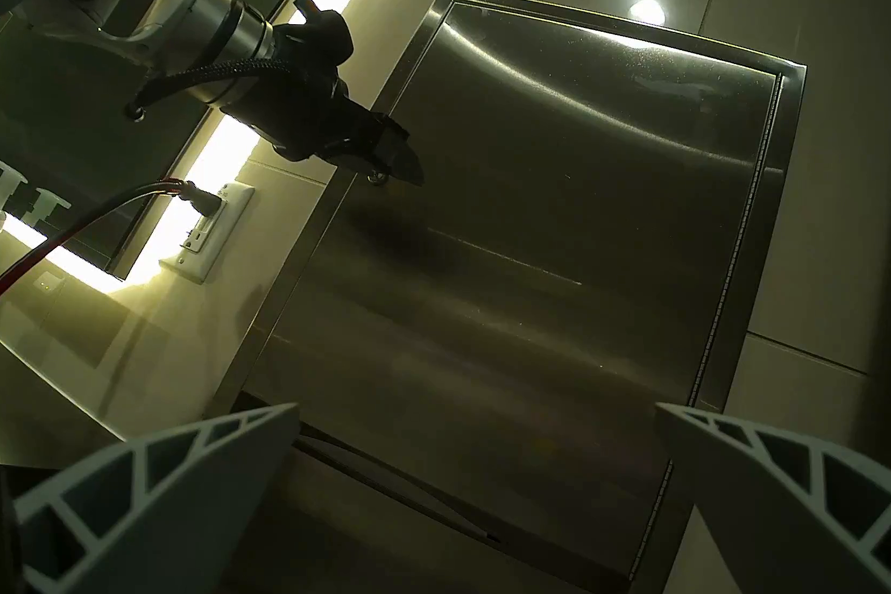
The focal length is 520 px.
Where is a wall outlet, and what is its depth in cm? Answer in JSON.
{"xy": [193, 261], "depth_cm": 55.5}
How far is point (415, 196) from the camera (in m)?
0.537
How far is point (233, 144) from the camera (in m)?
0.609
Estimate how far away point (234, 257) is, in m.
0.555
